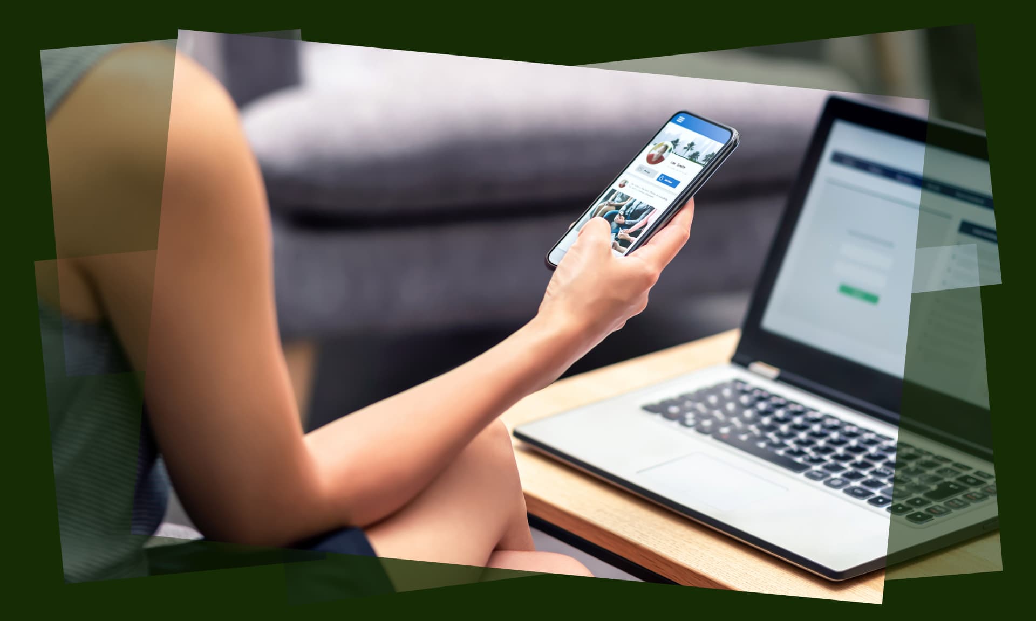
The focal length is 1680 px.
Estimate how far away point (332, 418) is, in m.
0.988
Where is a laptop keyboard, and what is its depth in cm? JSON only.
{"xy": [830, 452], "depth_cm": 109.4}
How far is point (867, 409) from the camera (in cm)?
114.1
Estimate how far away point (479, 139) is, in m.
1.069
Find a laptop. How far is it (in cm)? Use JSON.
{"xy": [834, 366], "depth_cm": 118.0}
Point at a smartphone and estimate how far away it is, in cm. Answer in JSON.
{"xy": [655, 182], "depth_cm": 104.3}
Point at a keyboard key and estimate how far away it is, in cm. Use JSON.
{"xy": [762, 453], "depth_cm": 109.0}
